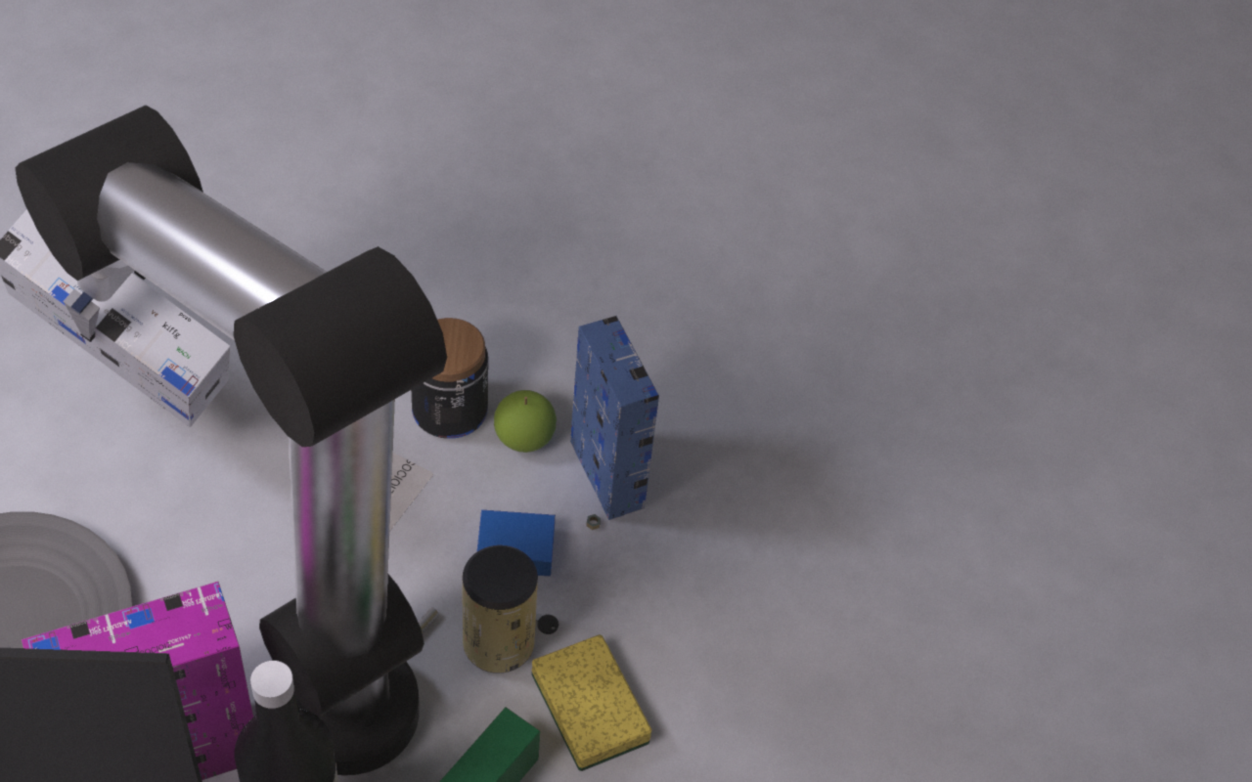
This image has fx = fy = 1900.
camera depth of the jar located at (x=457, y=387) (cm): 182
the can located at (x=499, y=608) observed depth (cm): 164
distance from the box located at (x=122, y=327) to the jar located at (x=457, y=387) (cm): 33
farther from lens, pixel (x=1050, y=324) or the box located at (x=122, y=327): pixel (x=1050, y=324)
